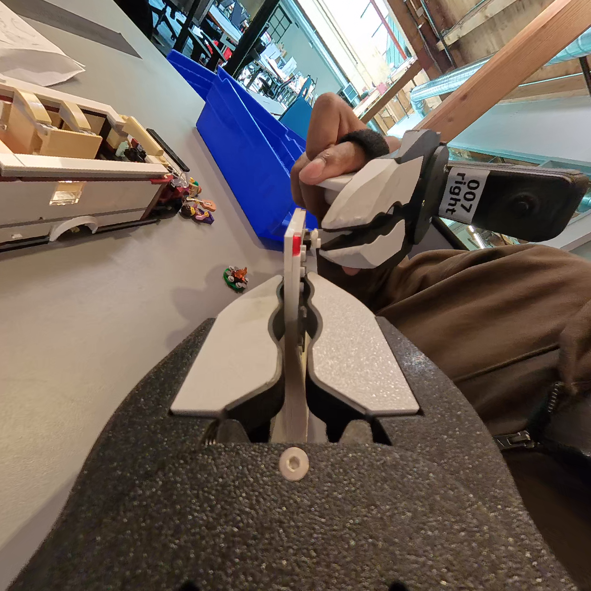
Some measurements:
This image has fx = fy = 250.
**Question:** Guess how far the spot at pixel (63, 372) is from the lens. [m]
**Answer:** About 0.142 m from the camera.

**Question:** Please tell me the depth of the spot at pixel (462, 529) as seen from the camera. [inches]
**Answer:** 1.6 in or so.

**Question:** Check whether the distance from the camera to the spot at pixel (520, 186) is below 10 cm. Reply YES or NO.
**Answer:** NO

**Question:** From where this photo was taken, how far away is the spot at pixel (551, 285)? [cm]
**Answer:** Depth: 27.3 cm.

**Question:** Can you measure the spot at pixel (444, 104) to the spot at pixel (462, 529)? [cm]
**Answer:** 200.1 cm or so.

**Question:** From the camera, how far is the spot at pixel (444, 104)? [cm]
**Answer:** That's 144.5 cm.

